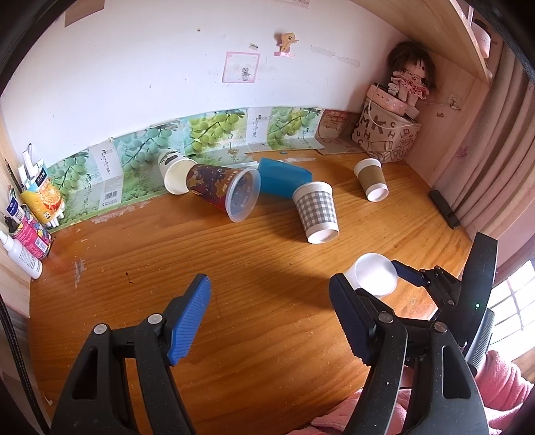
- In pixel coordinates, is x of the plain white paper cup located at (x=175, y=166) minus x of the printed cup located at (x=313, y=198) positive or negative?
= negative
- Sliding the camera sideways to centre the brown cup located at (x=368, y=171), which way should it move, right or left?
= right
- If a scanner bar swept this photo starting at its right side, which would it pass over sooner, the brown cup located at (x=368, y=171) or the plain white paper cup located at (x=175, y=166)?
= the brown cup
